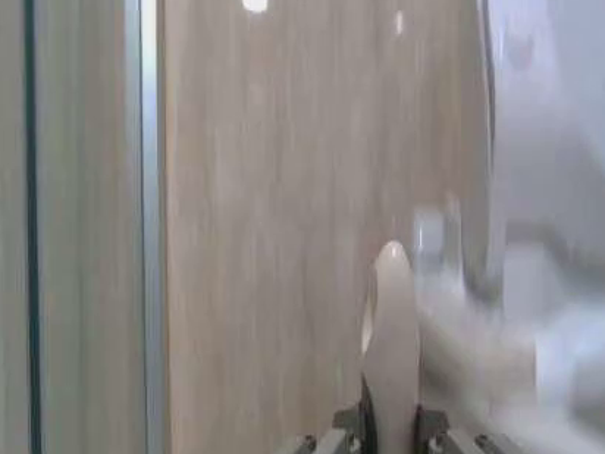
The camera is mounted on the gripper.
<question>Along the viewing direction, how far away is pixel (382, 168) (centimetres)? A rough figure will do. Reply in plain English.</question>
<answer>78 cm, roughly.</answer>
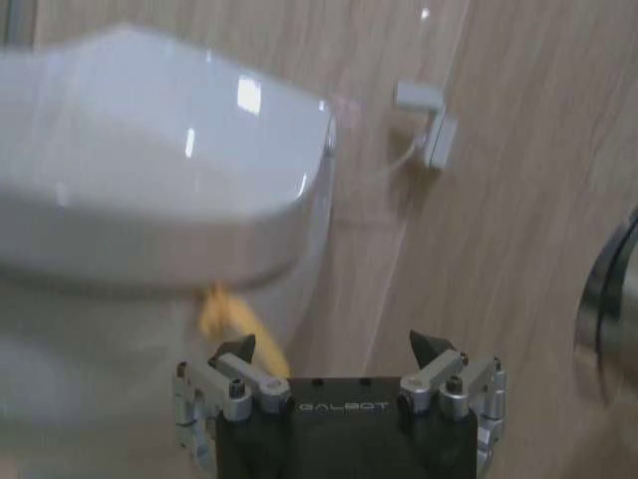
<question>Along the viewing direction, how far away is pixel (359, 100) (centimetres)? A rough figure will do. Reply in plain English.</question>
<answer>82 cm, roughly.</answer>
